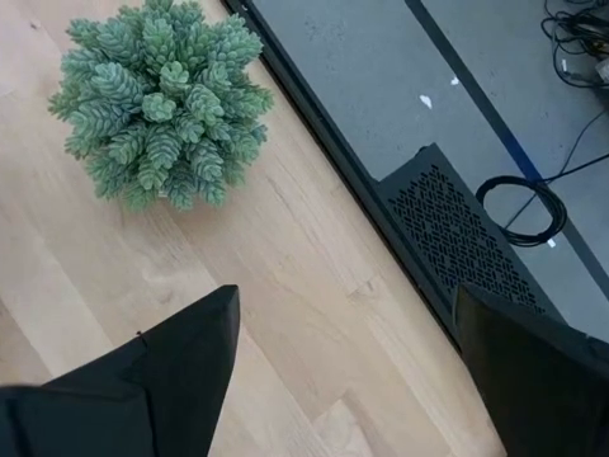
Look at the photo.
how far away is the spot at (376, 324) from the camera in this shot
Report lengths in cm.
Approximately 39.5 centimeters.
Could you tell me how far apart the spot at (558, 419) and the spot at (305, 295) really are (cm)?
Approximately 31.9 centimeters.
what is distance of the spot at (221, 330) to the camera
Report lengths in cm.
Approximately 8.8 centimeters.
